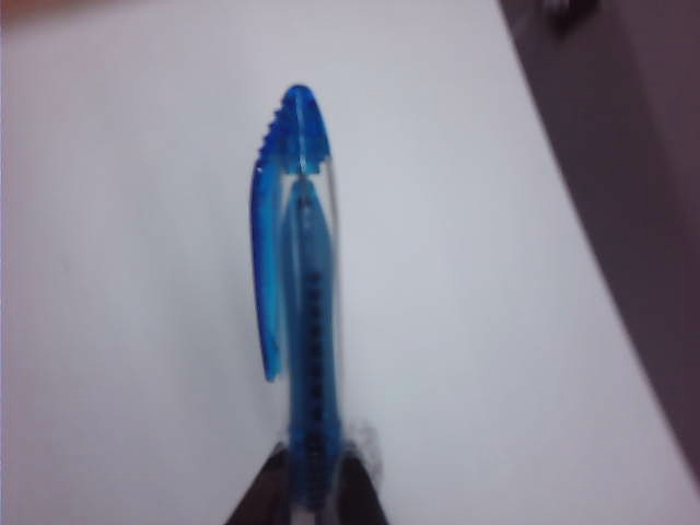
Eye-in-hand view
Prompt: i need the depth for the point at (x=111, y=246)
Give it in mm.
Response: 242 millimeters.

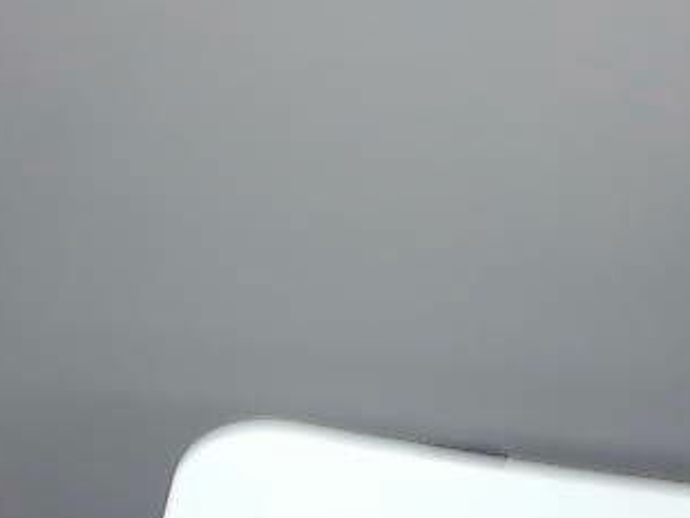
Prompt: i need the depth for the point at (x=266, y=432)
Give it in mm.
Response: 541 millimeters.

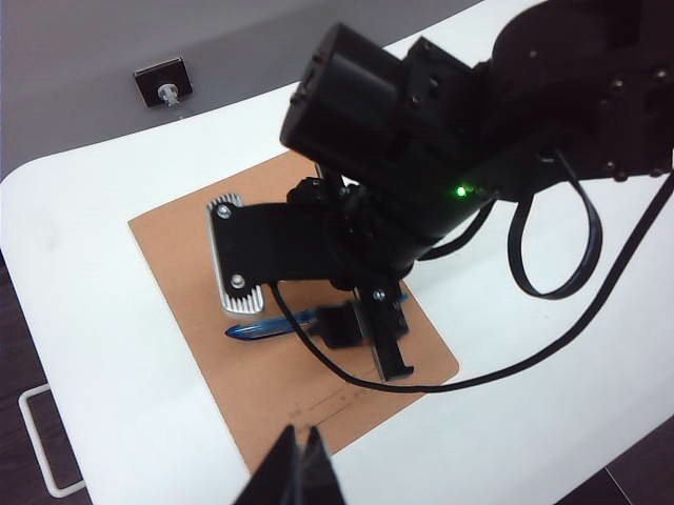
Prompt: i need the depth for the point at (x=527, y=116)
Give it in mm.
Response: 186 millimeters.

